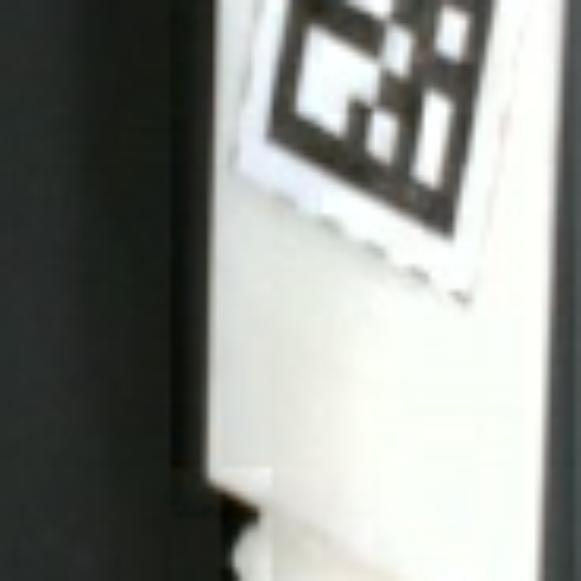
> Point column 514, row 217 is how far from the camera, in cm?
10.1 centimetres.
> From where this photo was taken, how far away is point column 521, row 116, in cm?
10.1 centimetres.
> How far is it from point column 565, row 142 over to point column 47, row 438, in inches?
2.8 inches.
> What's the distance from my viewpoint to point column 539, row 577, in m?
0.104 metres.
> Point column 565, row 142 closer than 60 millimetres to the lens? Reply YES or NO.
NO.
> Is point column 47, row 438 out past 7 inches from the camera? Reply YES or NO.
NO.
